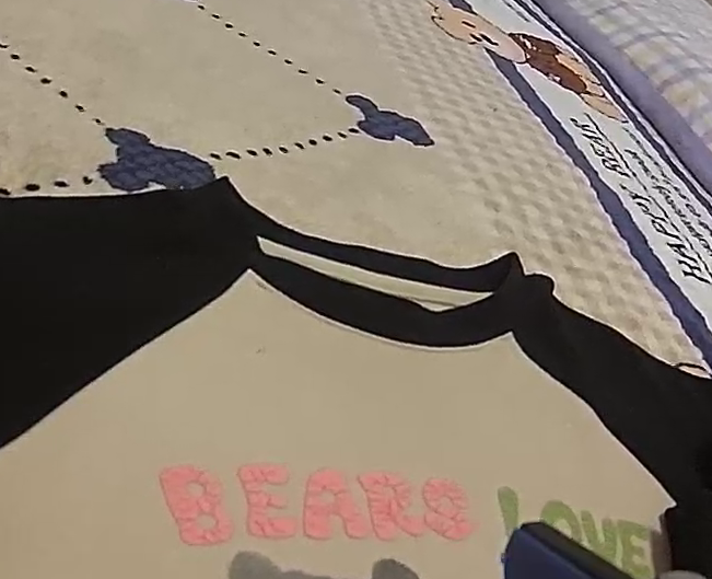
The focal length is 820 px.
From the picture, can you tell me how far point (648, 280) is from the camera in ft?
1.74

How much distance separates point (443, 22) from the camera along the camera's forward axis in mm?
811

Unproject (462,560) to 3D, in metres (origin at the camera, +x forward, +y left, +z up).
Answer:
(0.260, -0.037, -0.089)

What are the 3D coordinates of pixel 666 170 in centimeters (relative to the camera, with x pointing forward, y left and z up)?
(77.1, -31.2, 12.0)

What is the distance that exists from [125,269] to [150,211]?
0.125 ft

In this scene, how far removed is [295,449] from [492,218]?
0.851ft

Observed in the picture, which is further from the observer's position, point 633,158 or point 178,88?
point 633,158

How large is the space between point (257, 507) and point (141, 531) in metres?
0.04

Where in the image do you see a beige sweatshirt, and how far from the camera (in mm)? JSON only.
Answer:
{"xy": [359, 394], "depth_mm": 297}

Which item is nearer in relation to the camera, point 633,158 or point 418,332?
point 418,332

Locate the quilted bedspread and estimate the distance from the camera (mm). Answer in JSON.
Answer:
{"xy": [30, 0], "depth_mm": 467}

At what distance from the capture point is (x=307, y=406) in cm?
28.0

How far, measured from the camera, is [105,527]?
203mm

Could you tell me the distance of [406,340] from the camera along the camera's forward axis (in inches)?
12.93

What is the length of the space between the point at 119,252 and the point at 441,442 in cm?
13.8

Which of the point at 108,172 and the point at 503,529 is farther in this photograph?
the point at 108,172

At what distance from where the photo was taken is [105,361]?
0.25 meters

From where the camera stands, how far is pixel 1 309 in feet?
0.80

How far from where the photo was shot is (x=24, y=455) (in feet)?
0.67
